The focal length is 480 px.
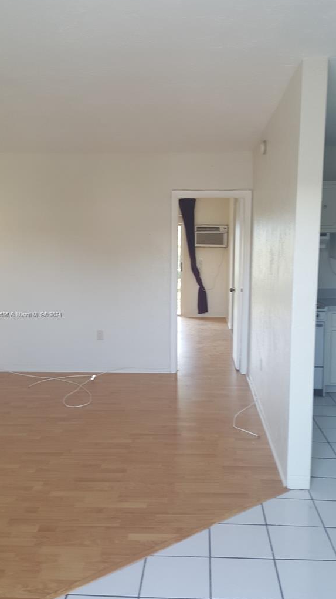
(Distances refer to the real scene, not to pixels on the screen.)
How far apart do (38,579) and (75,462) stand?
1.14 meters

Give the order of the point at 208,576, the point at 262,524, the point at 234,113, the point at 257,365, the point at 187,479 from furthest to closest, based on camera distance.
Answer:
the point at 257,365 → the point at 234,113 → the point at 187,479 → the point at 262,524 → the point at 208,576

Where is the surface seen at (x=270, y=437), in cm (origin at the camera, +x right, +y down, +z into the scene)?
(75, 102, 348)

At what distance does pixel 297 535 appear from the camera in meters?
2.34

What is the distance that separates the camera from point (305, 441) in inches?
108

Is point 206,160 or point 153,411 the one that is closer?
point 153,411

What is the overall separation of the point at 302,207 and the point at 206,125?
166 centimetres

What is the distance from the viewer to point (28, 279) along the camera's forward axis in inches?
210

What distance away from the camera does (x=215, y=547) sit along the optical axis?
227 cm

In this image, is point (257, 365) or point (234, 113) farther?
point (257, 365)

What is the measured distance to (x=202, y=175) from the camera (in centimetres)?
517

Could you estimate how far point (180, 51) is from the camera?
2458 millimetres

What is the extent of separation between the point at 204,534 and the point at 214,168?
3.83 m

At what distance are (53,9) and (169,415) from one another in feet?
10.1

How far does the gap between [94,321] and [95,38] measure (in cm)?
342

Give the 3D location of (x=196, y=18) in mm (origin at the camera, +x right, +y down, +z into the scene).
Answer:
(123, -1223, 2118)

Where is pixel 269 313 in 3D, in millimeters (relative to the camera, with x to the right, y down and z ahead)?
(779, 109, 3639)

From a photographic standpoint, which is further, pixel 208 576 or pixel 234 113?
pixel 234 113

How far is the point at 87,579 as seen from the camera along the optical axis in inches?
81.2

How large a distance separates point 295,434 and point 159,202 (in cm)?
319

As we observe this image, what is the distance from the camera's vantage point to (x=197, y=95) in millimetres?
3148

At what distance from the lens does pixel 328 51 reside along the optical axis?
2.45 m

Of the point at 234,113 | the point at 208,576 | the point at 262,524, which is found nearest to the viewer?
the point at 208,576
